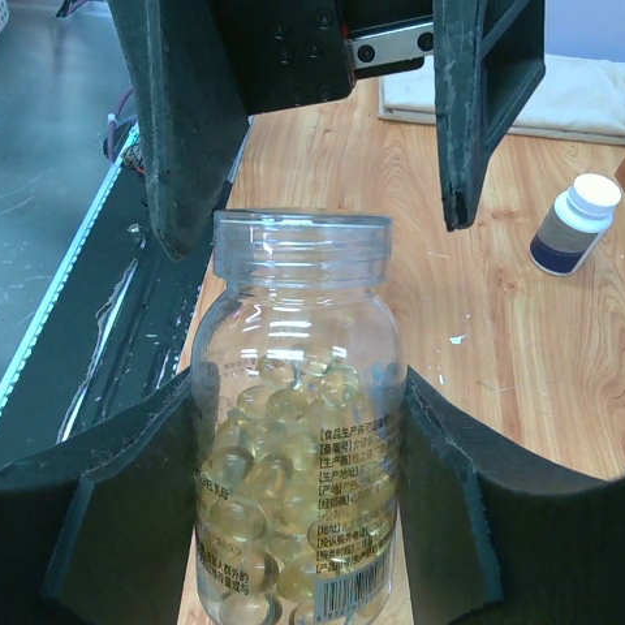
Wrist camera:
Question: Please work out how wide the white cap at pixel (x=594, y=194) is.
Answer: roughly 3.7 centimeters

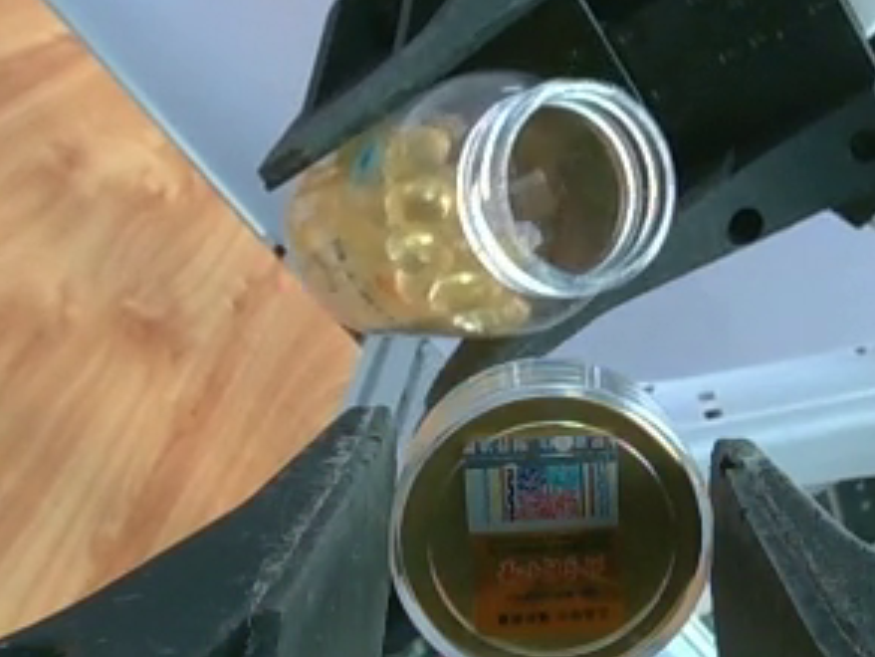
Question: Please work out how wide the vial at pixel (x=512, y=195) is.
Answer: roughly 4.7 centimeters

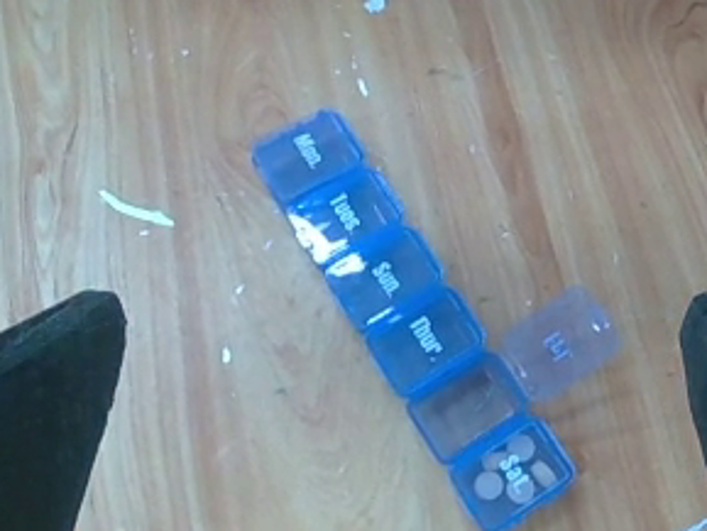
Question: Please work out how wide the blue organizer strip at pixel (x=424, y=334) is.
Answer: roughly 3.8 centimeters

